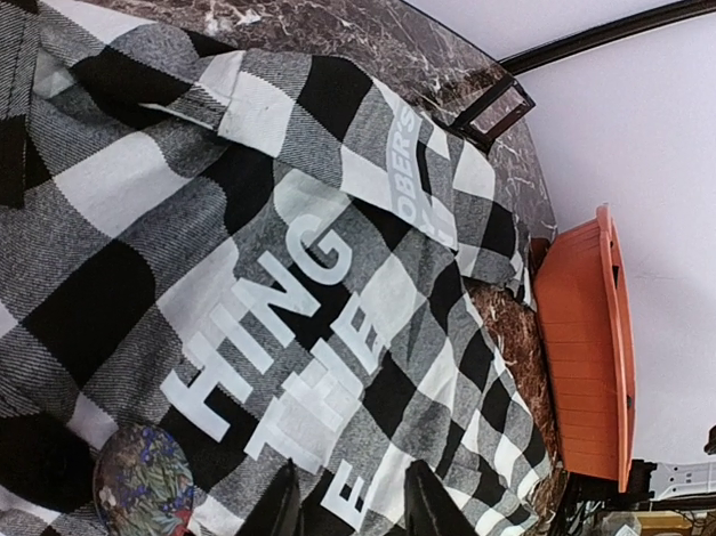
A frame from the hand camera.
- Along the viewing direction, how far away is the spot at (x=262, y=386)?
- 15.0 cm.
- Tell me the distance from the viewpoint to the floral brooch seen at (x=145, y=497).
- 9.5 cm.
- Give me the depth of the spot at (x=571, y=14).
- 48.5 cm.
- Please report the distance between the lens and the spot at (x=235, y=110).
- 12.9 cm.
- which one is more distant the spot at (x=37, y=74) or the spot at (x=581, y=219)
- The spot at (x=581, y=219).
- How far into the scene is the spot at (x=370, y=429), counting from the camera?
- 18.3 cm.
- Is the gap between the camera and the spot at (x=71, y=463) smaller than 5 cm?
- No.
